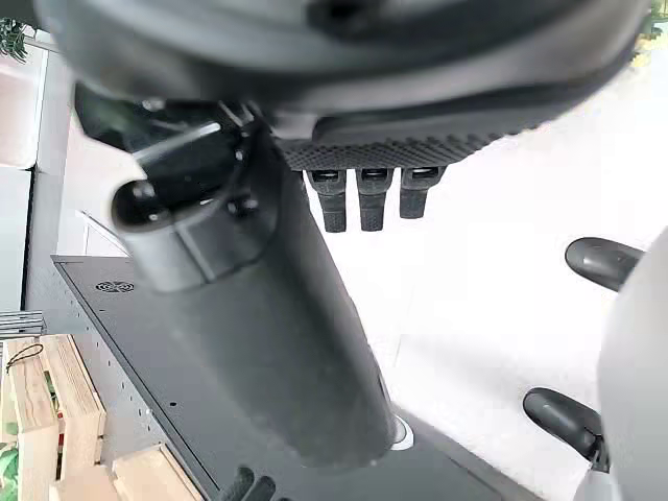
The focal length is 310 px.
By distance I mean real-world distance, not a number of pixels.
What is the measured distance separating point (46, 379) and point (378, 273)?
801 millimetres

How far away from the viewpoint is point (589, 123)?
48.4cm

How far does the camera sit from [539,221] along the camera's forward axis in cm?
51.9

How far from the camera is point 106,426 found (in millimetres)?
671

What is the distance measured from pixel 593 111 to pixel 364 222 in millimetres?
521

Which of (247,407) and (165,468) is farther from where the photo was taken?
(165,468)

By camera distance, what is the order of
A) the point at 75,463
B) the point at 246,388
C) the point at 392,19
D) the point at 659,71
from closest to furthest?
1. the point at 392,19
2. the point at 246,388
3. the point at 659,71
4. the point at 75,463

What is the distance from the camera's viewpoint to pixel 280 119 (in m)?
0.06

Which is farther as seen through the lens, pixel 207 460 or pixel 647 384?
pixel 207 460

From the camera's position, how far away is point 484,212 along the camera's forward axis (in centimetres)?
56.8

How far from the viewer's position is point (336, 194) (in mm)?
149

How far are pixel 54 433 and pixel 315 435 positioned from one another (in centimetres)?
82.9

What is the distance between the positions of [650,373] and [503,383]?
0.51 m

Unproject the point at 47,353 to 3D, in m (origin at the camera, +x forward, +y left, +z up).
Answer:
(0.789, 0.721, -0.234)

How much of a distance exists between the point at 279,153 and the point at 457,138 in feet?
0.13

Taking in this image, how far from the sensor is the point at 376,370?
8.4 centimetres

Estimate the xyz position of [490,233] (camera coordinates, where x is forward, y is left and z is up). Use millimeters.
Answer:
(561, -280, 49)

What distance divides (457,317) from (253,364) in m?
0.59

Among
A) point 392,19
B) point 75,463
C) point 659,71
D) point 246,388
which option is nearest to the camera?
point 392,19

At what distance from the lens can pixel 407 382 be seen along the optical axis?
65.4 centimetres

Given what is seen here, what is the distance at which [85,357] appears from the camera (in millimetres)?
778

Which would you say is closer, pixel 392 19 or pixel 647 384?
pixel 392 19

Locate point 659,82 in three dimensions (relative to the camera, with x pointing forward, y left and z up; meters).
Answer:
(0.436, -0.465, 0.254)
